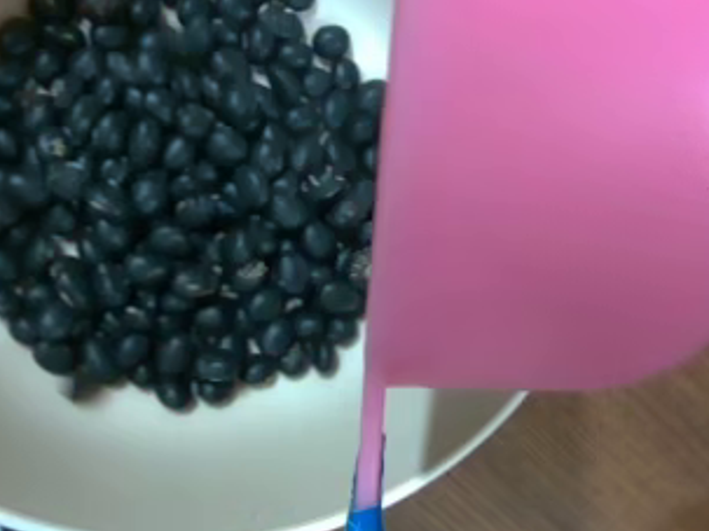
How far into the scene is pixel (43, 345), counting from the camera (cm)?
17.6 cm
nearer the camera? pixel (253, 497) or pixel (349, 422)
Pixel (253, 497)
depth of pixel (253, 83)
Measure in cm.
19.9 cm
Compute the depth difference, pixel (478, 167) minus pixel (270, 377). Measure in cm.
-12.2 cm
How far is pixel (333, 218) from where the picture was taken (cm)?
19.6 cm
